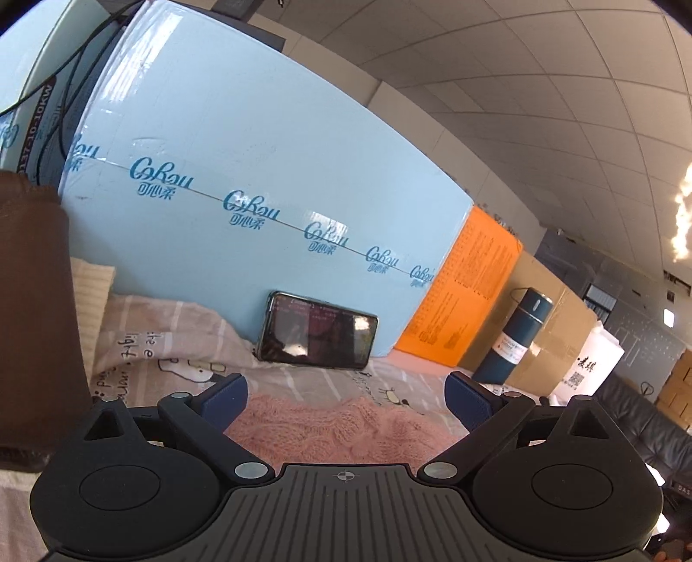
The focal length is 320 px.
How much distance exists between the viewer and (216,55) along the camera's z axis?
184 mm

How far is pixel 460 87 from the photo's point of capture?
2761 mm

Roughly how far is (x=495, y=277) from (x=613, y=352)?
0.621 metres

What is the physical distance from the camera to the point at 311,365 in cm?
35.8

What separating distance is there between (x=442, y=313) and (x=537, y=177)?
14.453 feet

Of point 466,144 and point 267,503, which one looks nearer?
point 267,503

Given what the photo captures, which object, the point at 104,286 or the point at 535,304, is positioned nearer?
the point at 104,286

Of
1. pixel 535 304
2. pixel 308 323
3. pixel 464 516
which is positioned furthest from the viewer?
pixel 535 304

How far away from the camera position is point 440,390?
45.8 centimetres

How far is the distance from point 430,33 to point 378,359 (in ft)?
9.580

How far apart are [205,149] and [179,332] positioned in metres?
0.149

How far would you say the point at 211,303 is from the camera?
0.289m

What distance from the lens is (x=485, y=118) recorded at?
312.7 cm

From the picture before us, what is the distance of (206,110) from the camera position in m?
0.205

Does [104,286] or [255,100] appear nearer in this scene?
[104,286]

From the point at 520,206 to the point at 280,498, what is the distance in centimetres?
621.8

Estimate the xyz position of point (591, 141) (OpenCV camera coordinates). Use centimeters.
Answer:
(228.7, -146.2, 209.7)

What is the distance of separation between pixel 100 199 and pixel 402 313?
399 mm

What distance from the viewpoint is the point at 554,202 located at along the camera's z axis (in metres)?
4.169

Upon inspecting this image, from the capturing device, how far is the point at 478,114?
123.30 inches

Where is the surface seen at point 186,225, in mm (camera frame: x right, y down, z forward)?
(-136, -61, 243)

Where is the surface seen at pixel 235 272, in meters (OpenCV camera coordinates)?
(-0.105, -0.024, 0.289)

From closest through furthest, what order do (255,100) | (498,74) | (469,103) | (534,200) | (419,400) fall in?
(255,100), (419,400), (498,74), (469,103), (534,200)
